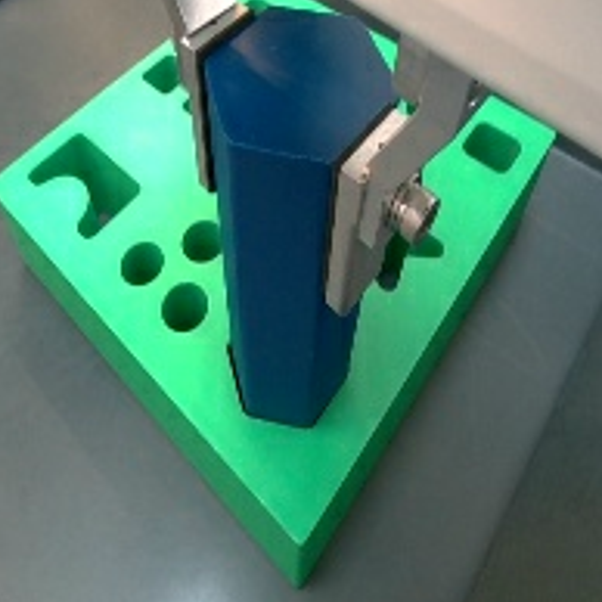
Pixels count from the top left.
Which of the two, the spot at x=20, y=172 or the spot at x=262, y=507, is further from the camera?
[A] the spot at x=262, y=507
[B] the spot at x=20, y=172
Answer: B
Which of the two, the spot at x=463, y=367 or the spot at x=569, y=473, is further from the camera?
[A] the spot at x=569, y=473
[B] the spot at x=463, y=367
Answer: B
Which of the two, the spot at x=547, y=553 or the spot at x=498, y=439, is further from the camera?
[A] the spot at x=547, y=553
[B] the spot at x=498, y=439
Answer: B
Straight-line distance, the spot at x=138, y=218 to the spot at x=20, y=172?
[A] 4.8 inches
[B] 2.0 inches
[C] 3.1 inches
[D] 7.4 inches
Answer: C
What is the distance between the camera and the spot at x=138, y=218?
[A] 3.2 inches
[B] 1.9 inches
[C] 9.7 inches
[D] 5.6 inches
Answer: C
